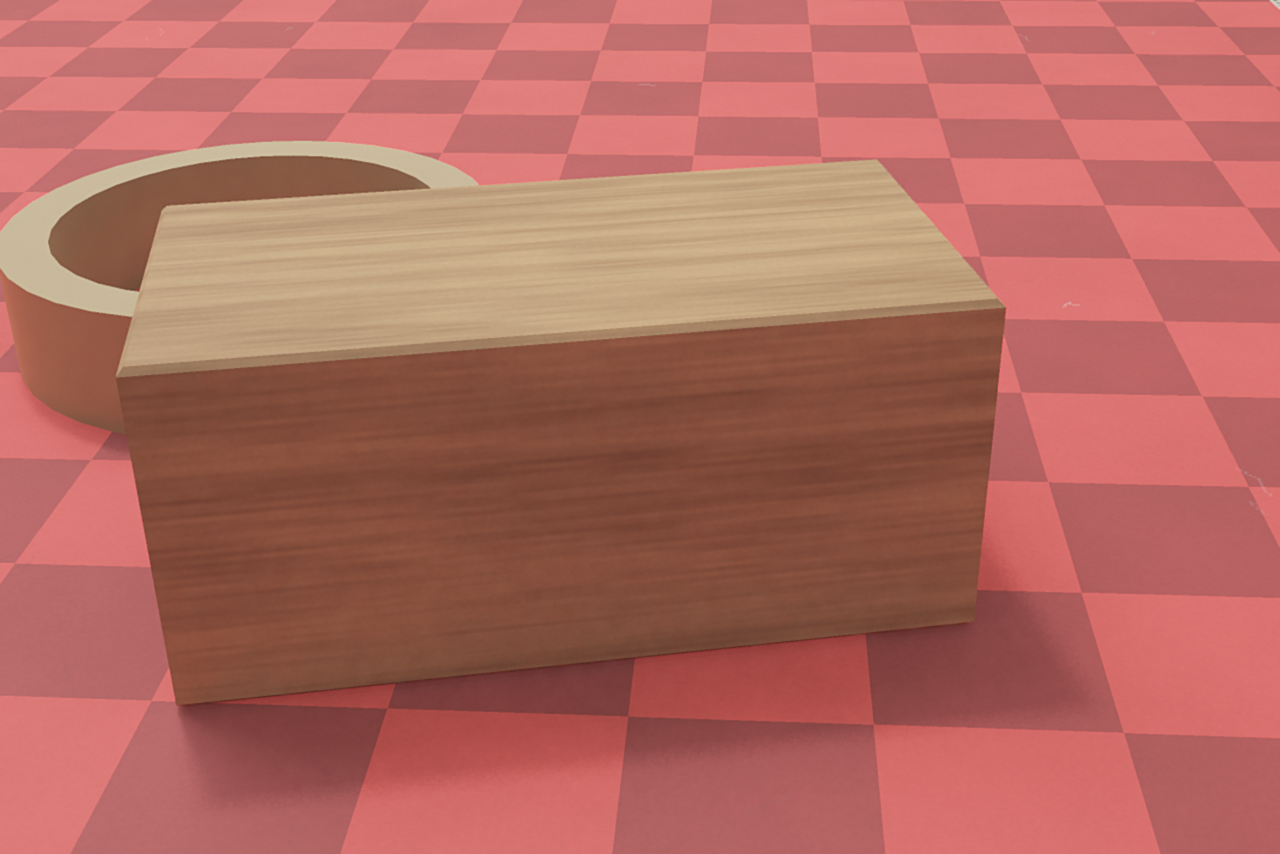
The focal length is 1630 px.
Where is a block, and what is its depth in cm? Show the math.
Pixel: (554, 425)
Endpoints: (131, 460), (999, 369)
Span in pixels = sqrt((999 - 131)^2 + (460 - 369)^2) = 873 px
True span ≈ 11.4 cm
Depth = focal length * true span / span in pixels = 1630 * 11.4 / 873 = 21.3 cm
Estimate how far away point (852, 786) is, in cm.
20.9
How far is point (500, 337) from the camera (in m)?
0.207
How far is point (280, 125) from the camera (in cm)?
45.3
